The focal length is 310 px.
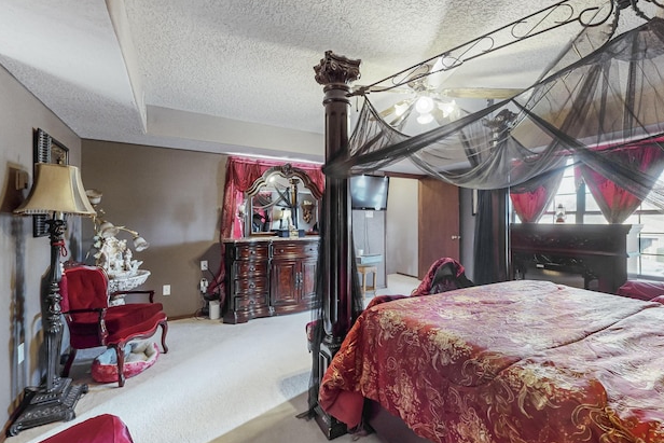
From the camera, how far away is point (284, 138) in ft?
13.7

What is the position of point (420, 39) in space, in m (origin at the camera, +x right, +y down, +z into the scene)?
(0.60, -1.22, 2.08)

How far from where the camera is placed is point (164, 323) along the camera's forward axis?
9.65 feet

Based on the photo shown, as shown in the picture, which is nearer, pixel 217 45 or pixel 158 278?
pixel 217 45

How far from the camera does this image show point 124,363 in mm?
2603

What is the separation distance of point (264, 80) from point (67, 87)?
1.40 metres

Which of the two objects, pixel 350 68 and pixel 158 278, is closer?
pixel 350 68

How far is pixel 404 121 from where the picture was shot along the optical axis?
2.49 meters

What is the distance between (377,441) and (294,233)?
3.03 m

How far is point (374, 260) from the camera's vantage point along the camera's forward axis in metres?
5.25

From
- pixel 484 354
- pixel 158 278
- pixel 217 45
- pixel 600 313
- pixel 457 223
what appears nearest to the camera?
pixel 484 354

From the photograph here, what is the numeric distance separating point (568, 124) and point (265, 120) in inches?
129

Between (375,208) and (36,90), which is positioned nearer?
(36,90)

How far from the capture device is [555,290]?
8.01 ft

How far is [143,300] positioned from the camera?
3.93m

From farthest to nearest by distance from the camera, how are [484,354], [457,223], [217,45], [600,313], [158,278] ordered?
[457,223] → [158,278] → [217,45] → [600,313] → [484,354]

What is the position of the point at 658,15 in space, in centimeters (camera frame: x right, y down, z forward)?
(115, -73, 109)

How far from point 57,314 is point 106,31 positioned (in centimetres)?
187

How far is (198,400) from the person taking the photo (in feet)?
7.45

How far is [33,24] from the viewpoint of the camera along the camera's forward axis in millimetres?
1437

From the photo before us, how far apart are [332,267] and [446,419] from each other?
999 millimetres

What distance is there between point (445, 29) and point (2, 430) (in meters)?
3.58

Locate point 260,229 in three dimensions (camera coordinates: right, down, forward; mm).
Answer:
(-1041, 107, 4571)
